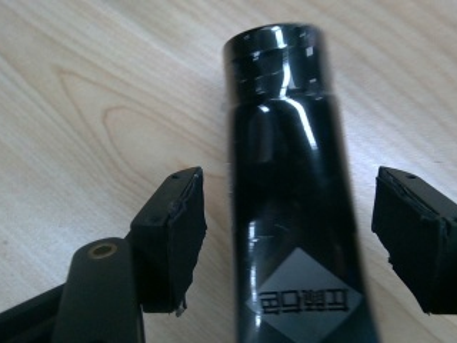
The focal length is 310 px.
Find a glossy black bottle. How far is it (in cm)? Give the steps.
Pixel: (302, 299)
Edge pixels: (232, 187), (347, 181)
Size in the image = √((347 - 232)² + (187 - 181)²) = 115 px
Actual size ≈ 3.9 cm
Distance = focal length × actual size / size in the image = 310 × 3.9 / 115 = 10.5 cm
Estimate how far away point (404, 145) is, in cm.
13.2
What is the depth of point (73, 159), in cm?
13.5
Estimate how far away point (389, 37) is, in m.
0.135
